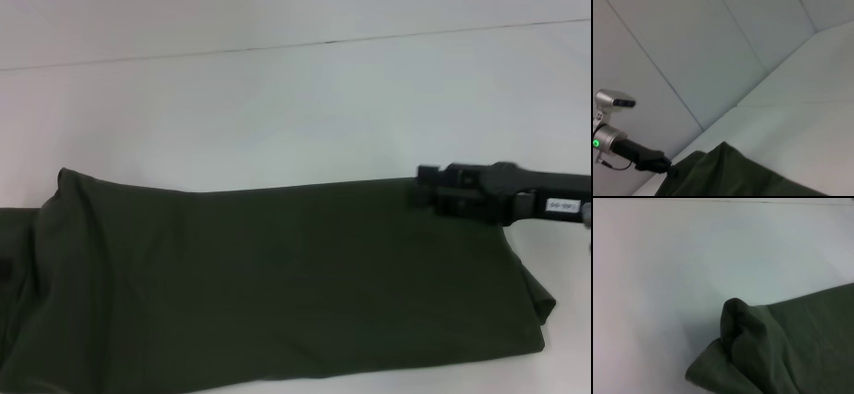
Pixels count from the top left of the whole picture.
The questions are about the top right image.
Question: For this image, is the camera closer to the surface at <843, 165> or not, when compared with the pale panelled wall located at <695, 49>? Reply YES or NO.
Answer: YES

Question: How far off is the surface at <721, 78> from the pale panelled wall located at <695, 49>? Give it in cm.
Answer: About 15.6 centimetres apart.

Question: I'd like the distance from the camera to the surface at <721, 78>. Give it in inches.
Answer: It's 39.6 inches away.

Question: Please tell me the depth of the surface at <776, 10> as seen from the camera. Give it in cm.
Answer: Around 111.3 centimetres.

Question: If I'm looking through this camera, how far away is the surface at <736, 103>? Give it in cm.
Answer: Its depth is about 103.8 centimetres.

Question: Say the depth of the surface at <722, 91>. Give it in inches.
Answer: Its depth is about 39.8 inches.

